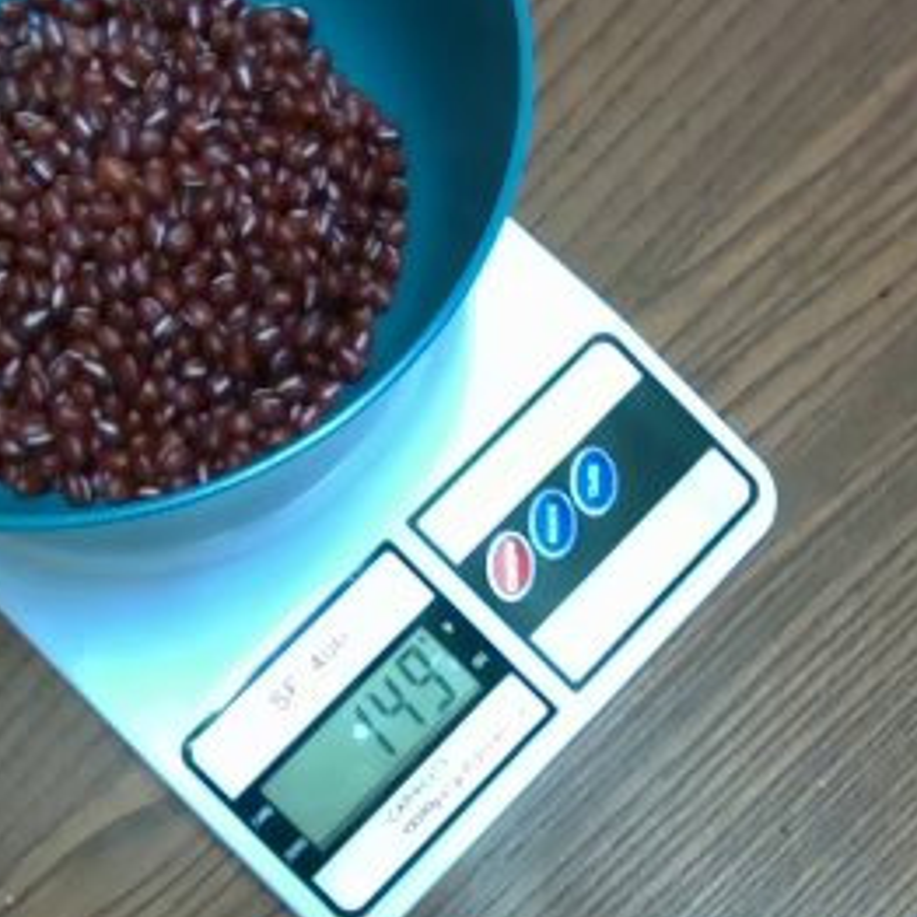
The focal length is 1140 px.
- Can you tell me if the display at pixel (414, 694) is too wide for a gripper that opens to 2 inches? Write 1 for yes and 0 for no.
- 0
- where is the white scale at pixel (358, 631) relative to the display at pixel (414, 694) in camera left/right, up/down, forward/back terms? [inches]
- Left by 0.5 inches, up by 0.6 inches, back by 0.0 inches
